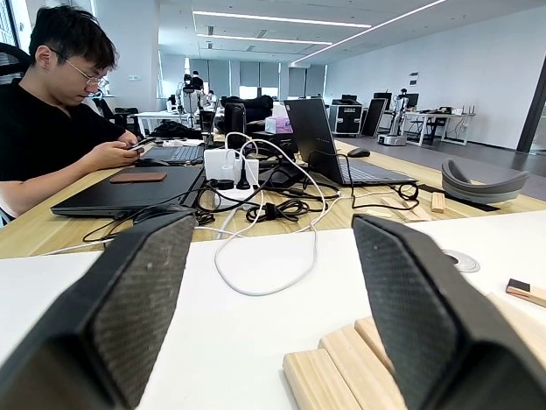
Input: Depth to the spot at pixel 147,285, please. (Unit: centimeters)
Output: roughly 6.9 cm
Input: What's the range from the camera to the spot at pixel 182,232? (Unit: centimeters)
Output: roughly 9.2 cm
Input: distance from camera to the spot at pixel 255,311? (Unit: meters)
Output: roughly 0.279 m
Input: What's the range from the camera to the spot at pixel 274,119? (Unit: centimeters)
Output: roughly 118.0 cm
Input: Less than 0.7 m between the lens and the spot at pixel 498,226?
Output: yes
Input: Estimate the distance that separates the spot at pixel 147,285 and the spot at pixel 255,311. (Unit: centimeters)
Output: roughly 23.0 cm
